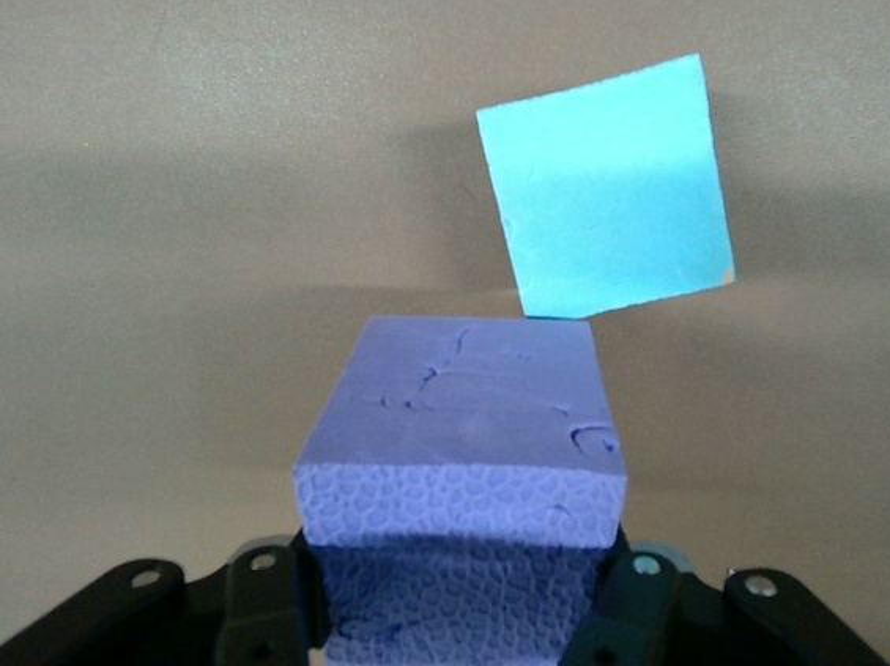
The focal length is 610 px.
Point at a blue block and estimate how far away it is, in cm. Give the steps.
Position in the image: (604, 169)
Edges: (587, 85), (639, 302)
Span in the image = √((639 − 587)² + (302 − 85)²) = 223 px
Real span ≈ 5.9 cm
Depth = focal length × real span ÷ span in the image = 610 × 5.9 ÷ 223 = 16.1 cm
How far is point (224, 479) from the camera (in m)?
0.25
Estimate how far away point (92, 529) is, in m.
0.26
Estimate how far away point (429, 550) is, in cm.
11.4
